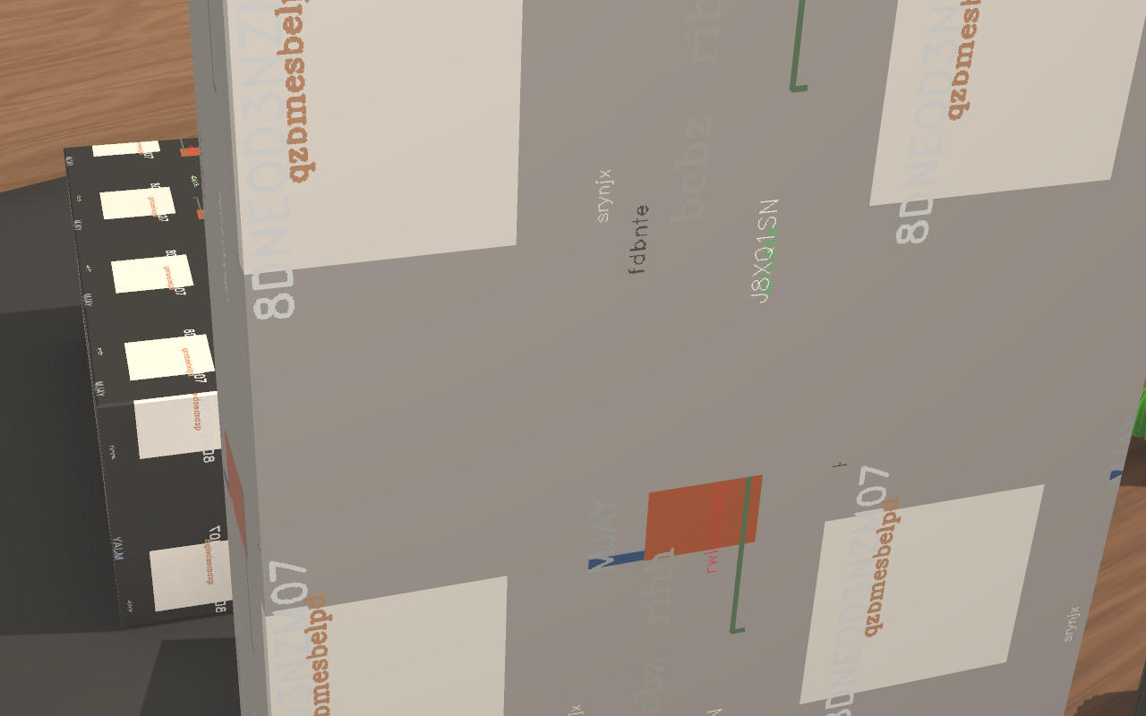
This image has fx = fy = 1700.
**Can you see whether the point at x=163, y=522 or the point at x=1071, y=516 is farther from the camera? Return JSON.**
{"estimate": "point at x=163, y=522"}

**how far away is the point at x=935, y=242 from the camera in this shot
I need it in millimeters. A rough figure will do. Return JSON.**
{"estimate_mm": 332}

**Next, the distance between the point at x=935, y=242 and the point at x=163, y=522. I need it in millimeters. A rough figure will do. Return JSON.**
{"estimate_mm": 297}

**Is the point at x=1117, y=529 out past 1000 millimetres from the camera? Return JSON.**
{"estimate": false}

